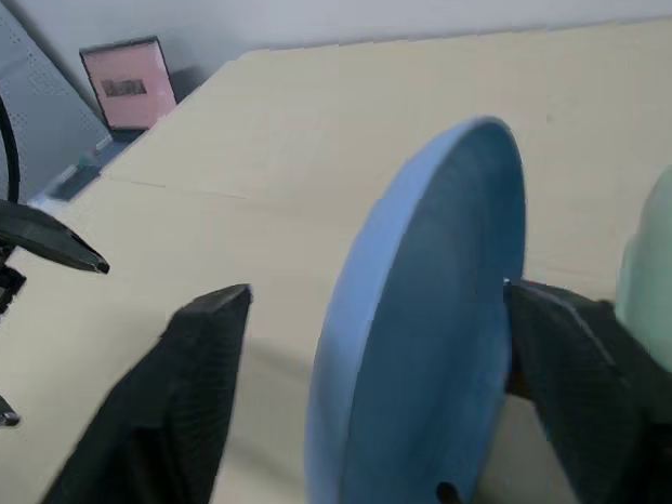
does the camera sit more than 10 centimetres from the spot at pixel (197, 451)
no

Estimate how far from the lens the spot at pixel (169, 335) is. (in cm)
about 7.4 centimetres

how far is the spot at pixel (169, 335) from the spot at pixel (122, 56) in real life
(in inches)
about 37.0 inches

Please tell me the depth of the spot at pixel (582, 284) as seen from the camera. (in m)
about 0.284 metres

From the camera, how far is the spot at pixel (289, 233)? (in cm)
about 42.5 centimetres

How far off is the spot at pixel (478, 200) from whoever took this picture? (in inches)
about 7.4 inches

